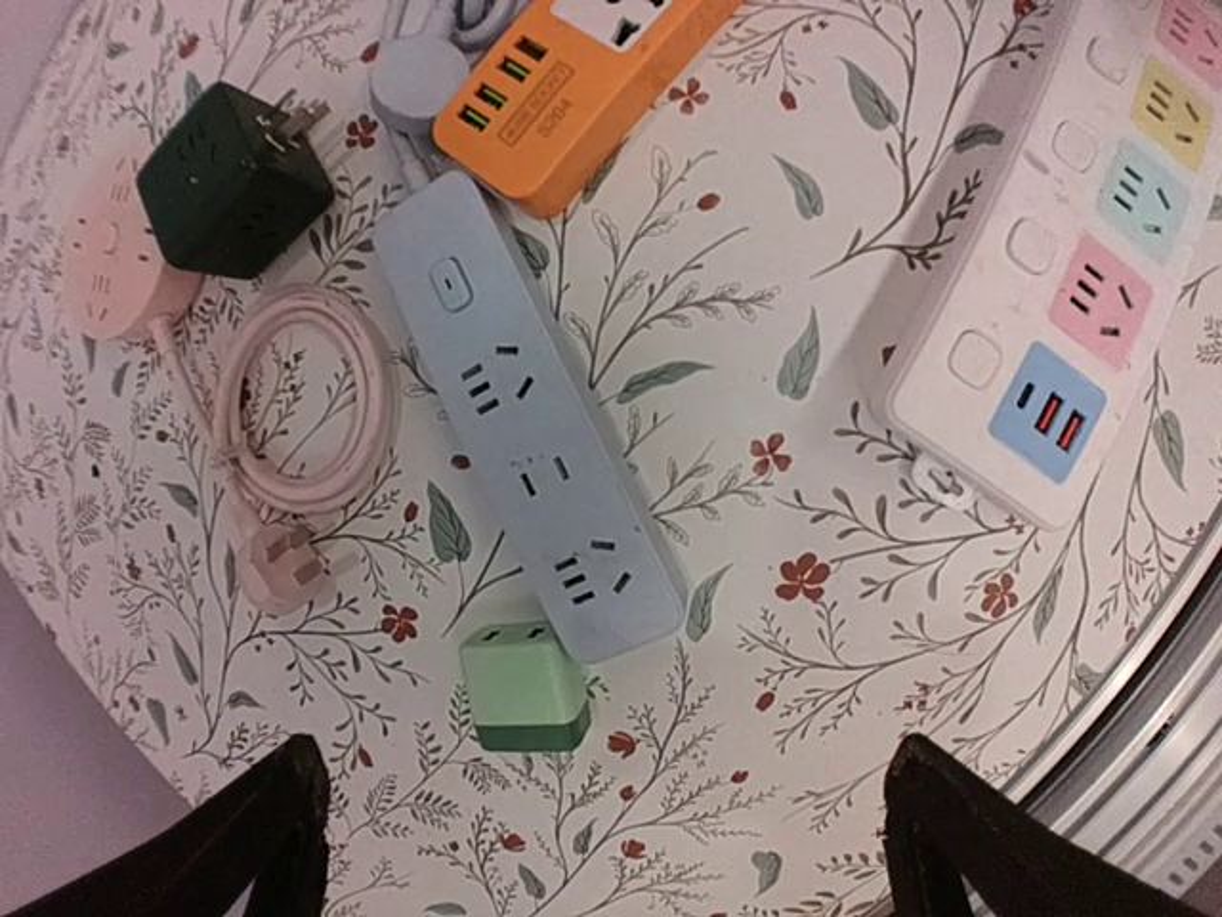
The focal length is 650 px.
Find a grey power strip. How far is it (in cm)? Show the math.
Position in the image: (583, 533)
Endpoints: (467, 448), (587, 389)
Span in the image = √((587 - 467)² + (448 - 389)²) = 134 px
Actual span ≈ 4.4 cm
Distance = focal length · actual span / span in the image = 650 · 4.4 / 134 = 21.3 cm
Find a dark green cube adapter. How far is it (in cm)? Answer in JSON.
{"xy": [235, 182], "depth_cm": 19.4}
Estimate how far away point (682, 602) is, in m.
0.21
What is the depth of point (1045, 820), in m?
0.21
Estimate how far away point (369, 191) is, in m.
0.24
